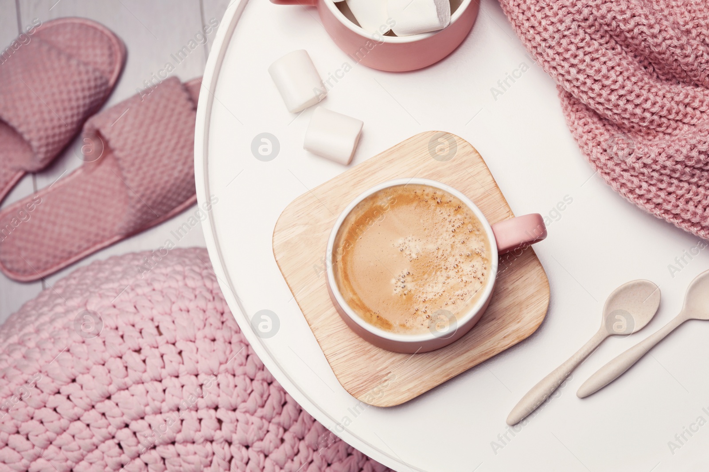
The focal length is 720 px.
estimated 3D distance, the wooden spoon at x=613, y=323 to the pink ceramic cup at x=440, y=318 = 11.2 cm
distance between the coffee in cup at x=410, y=258 and the marshmallow at x=297, y=81 = 12.7 cm
camera range to the wooden spoon at x=613, y=323 = 42.0 cm
the marshmallow at x=297, y=81 distance from lens = 42.7 cm
the pink ceramic cup at x=440, y=318 depth (from camera) = 38.2 cm
the coffee in cup at x=410, y=258 depth from viewpoint = 39.3 cm
the spoon handle at x=626, y=358 distance from lens = 41.3 cm
3D dist the spoon handle at x=626, y=358 to the wooden coaster at x=364, y=356 = 15.0 cm
